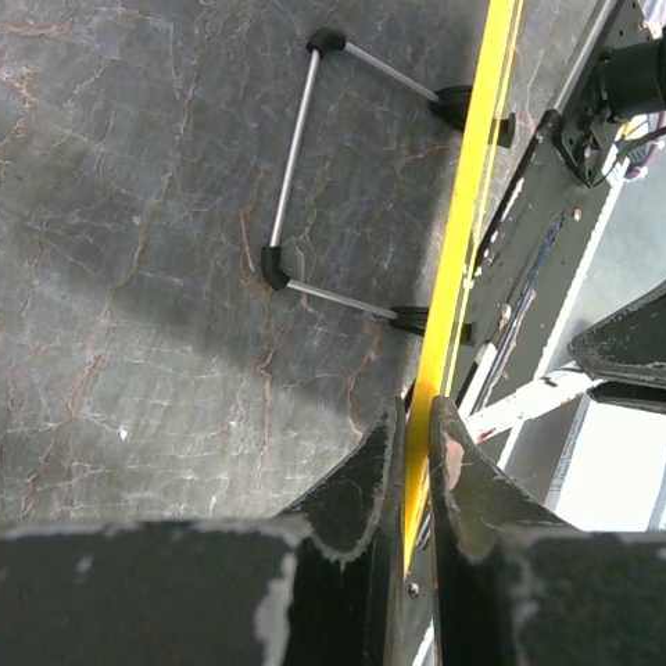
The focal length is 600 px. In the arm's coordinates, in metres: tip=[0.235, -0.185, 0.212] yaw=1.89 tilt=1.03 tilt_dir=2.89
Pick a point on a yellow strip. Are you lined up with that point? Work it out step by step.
Yellow strip: pixel (491, 79)
Where the gripper would land if lowered vertically: (147, 349)
Offset right in the picture ≈ 0.023 m
Offset up in the picture ≈ 0.084 m
Picture right, in the arm's axes = (cos(yaw), sin(yaw)) = (cos(1.89), sin(1.89)) = (-0.314, 0.949)
Picture up, in the arm's axes = (-sin(yaw), cos(yaw)) = (-0.949, -0.314)
Move = offset right * picture right + offset up * picture up = 0.023 * (-0.314, 0.949) + 0.084 * (-0.949, -0.314) = (-0.087, -0.005) m
Goal = tip + move = (0.235, -0.185) + (-0.087, -0.005) = (0.148, -0.190) m
Distance to move = sqrt((-0.087)^2 + (-0.005)^2) = 0.087 m
Lined up (within 0.02 m)? 0.087 >= 0.02, so no
